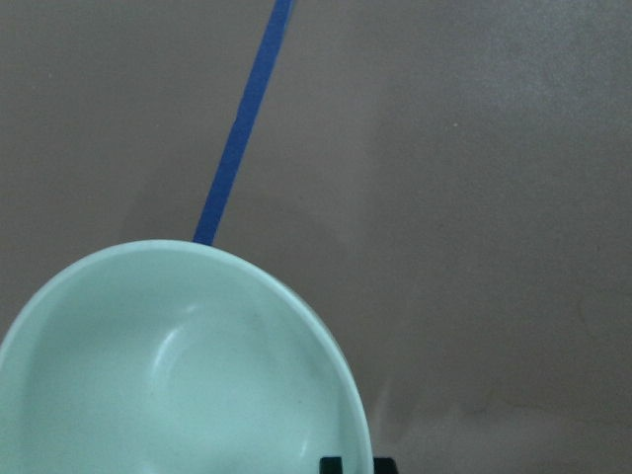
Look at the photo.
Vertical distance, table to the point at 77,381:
1.4 inches
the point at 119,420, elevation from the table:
1.1 inches
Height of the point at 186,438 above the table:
0.6 inches
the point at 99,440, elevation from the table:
1.2 inches
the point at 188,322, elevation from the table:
0.7 inches
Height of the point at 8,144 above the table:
0.0 inches
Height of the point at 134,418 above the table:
0.9 inches
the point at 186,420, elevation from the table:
0.6 inches
